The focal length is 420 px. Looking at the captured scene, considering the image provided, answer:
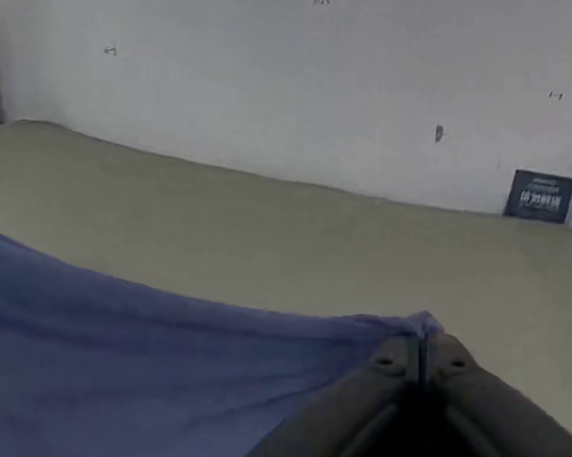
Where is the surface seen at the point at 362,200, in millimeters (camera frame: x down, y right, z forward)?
(-70, 191, 1050)

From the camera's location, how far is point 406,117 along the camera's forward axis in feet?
3.21

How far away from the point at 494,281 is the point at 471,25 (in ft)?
1.90

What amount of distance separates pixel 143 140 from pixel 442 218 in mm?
897

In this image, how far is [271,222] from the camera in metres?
0.95

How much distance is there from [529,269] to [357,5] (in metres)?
0.72

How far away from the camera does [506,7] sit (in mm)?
760

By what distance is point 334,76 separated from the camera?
0.98 meters

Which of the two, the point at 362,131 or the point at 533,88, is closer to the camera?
the point at 533,88

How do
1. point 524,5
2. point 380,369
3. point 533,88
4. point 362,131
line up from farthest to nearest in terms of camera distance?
1. point 362,131
2. point 533,88
3. point 524,5
4. point 380,369

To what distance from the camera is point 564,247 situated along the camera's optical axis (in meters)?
0.86

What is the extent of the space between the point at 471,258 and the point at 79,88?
4.093 ft

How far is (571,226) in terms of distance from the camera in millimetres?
944

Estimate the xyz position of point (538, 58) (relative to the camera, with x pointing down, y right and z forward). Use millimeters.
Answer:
(-392, 573, 794)

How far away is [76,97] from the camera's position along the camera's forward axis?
1.27 m

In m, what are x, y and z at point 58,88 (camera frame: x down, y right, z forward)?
(-0.412, -0.792, 1.276)

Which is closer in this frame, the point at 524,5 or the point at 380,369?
the point at 380,369

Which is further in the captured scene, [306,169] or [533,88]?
[306,169]

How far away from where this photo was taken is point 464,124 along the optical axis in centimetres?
94.1

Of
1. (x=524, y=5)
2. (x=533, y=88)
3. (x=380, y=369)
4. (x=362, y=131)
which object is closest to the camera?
(x=380, y=369)

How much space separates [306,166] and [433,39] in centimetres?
46.9

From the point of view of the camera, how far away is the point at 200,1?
980 mm

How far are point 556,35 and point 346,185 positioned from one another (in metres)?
0.66
